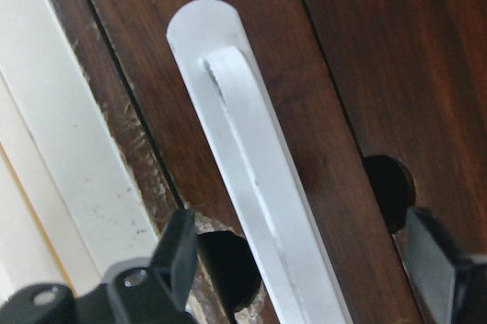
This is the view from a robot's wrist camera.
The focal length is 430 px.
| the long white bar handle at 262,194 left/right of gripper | left |
